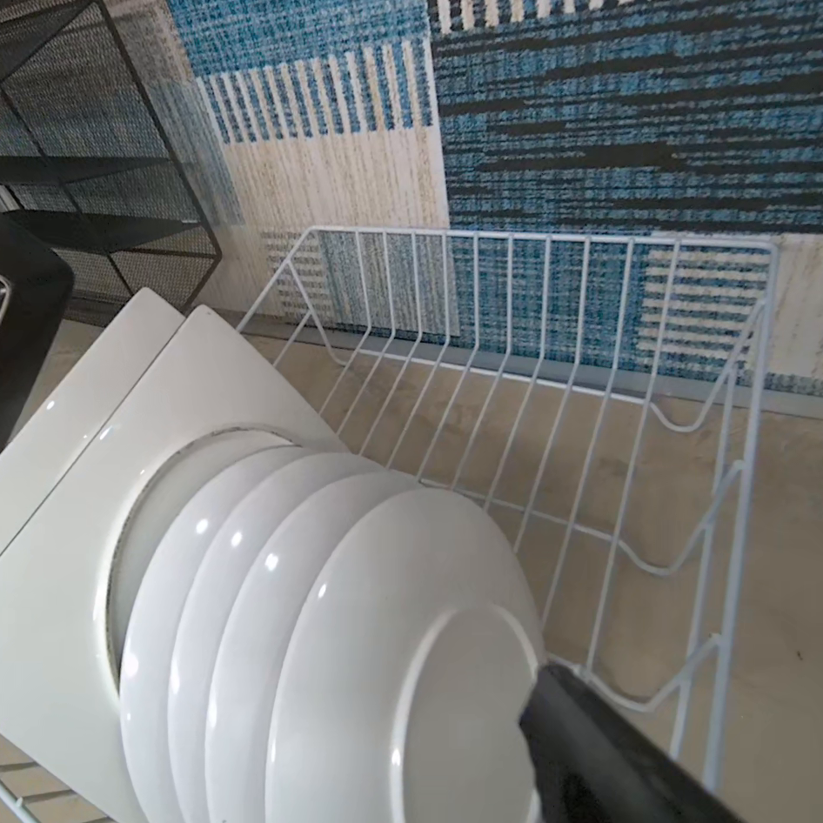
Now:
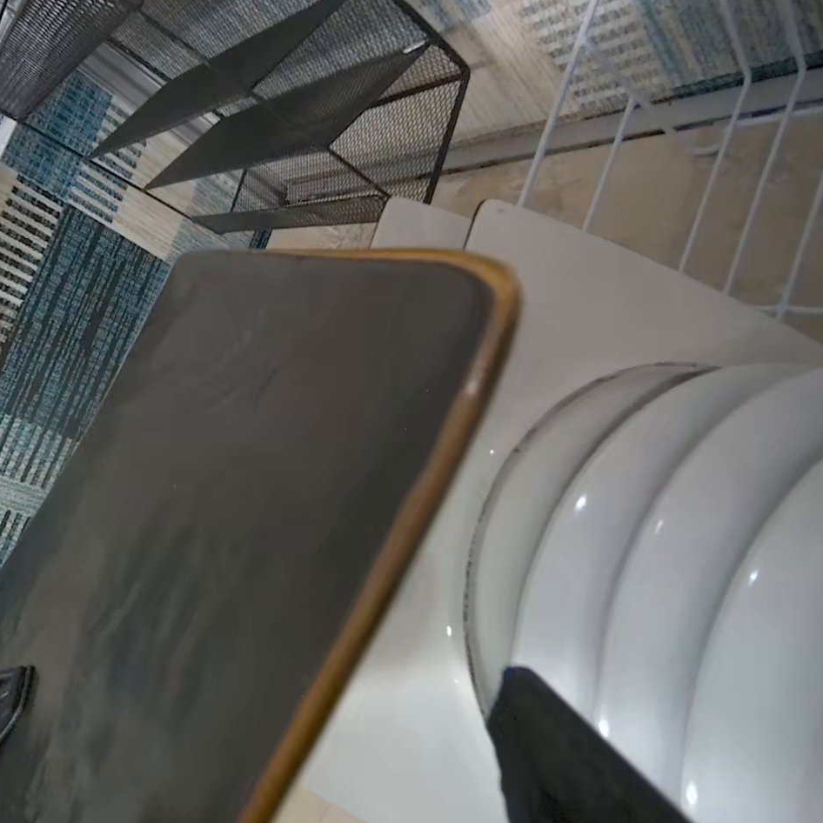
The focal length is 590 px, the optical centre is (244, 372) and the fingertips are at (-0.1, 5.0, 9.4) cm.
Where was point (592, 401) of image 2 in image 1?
[231, 439]
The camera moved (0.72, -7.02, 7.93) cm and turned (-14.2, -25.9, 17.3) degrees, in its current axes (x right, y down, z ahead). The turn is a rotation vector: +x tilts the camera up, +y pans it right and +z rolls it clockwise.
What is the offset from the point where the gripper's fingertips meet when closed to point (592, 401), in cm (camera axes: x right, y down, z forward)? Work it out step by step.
In image 1: (231, 439)
Lens distortion: small
With the camera's turn undone = (231, 439) rotated by (14.2, 25.9, -17.3) degrees = (512, 248)
Shift in y = 248 − 401 = -153 px
Pixels from centre = 248 − 372 = -124 px
Depth = (focal length × move down − pixels from centre × move ahead) / shift = (590 × (-7.02) − (-124) × 7.93) / (-153) = (-4141.8 − (-983.32)) / (-153) = -3158.48 / (-153) = 20.6 cm
Right of the camera = (x − centre x) × depth / focal length = (592 − 244) × 20.6 / 590 = 12.2 cm
Down from the camera = (y − centre y) × depth / focal length = (401 − 372) × 20.6 / 590 = 1.0 cm
From the fingertips = (right, down, depth) − fingertips = (12.2, 1.0, 20.6) − (-0.1, 5.0, 9.4) = (12.3, -4.0, 11.2) cm
Between the fingers? no
